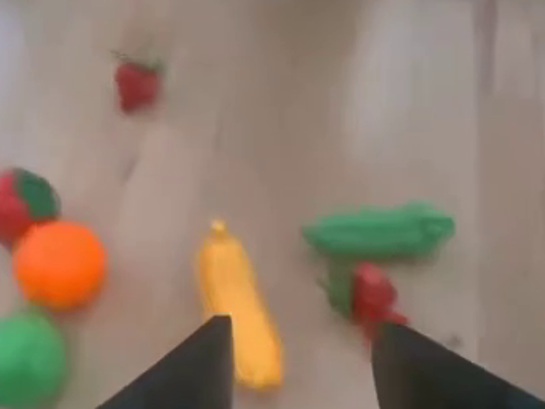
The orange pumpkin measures 5.0 centimeters across.
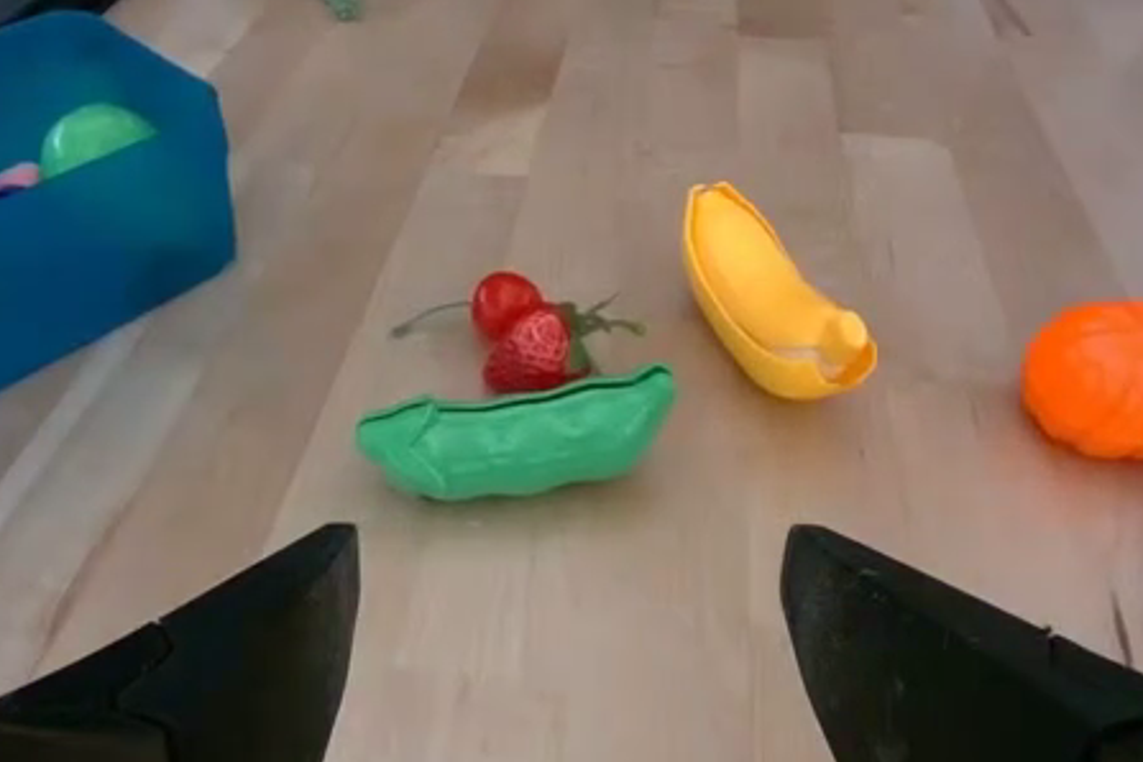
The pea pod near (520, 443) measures 2.8 centimeters across.
